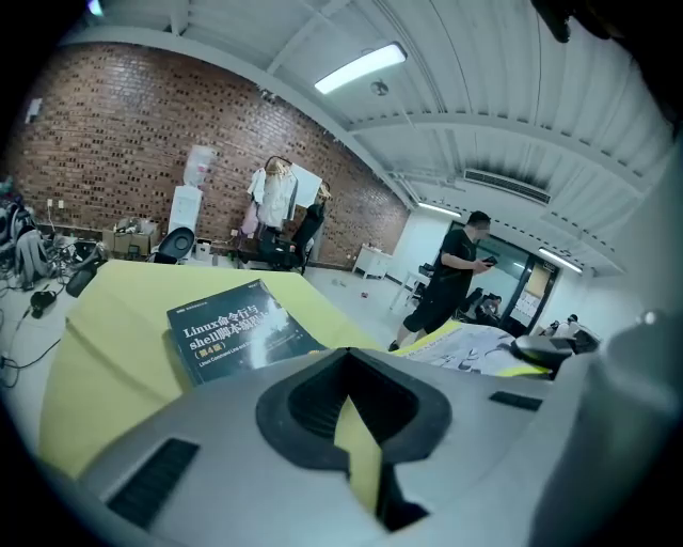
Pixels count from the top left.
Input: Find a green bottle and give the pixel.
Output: not in this picture
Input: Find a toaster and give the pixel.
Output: no toaster visible
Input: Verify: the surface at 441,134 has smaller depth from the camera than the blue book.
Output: no
